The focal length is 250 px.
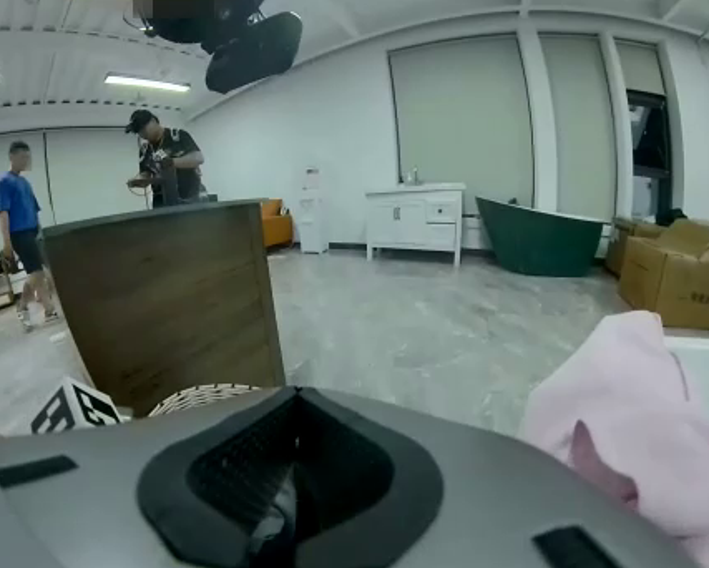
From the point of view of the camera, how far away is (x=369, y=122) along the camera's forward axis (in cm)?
281.5

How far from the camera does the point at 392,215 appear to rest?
261.0 cm

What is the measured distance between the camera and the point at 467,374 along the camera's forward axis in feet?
3.454

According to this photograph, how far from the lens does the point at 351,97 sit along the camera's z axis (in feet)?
9.063

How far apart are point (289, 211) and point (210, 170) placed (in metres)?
2.090

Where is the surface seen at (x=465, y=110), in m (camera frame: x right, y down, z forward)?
(1.342, -1.913, 2.454)

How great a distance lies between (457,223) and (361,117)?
1.801 meters

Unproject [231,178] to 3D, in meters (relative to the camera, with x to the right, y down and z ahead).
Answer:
(-2.154, -1.908, 3.892)

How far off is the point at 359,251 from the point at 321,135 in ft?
5.531

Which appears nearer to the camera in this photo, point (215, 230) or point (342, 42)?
point (215, 230)

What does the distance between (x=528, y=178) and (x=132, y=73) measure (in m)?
5.217

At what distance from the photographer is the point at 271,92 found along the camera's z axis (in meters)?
3.066

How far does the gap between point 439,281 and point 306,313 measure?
1177mm

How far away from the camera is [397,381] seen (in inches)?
40.60

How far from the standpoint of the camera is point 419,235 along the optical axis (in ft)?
8.461

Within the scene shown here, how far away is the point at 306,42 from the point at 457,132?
222.4 cm

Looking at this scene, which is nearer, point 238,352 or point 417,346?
point 238,352

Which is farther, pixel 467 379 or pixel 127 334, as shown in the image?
pixel 467 379

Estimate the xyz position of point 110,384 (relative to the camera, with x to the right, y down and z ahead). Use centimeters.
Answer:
(-39.6, 18.1, 28.4)

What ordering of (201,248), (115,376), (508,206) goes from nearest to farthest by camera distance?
(115,376)
(201,248)
(508,206)

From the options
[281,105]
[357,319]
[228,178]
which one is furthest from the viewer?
[228,178]

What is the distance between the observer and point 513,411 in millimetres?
836

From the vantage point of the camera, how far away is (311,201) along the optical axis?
3141 millimetres
